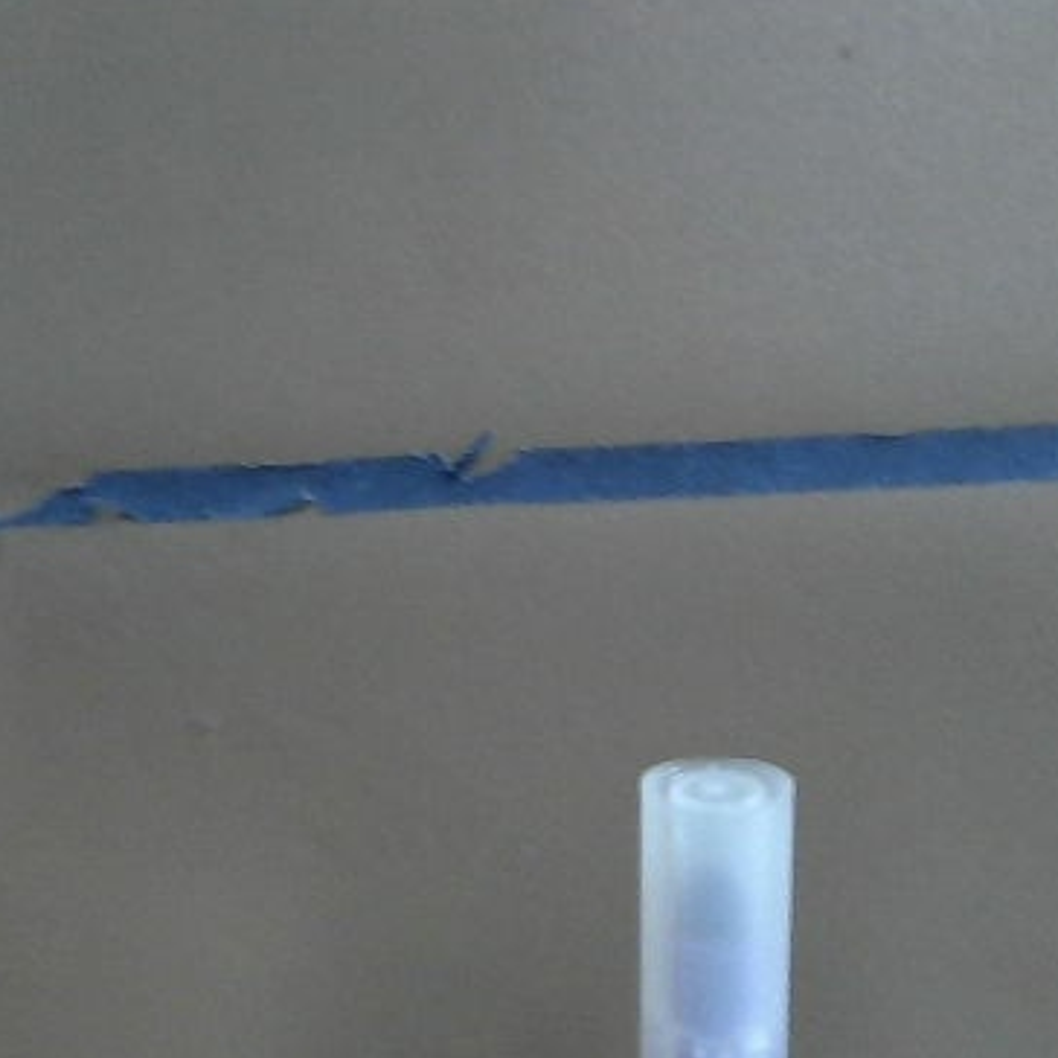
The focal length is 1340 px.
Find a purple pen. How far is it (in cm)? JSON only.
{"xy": [716, 815], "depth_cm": 16.0}
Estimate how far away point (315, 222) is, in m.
0.252
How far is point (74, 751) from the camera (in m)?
0.243
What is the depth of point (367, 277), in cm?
24.9
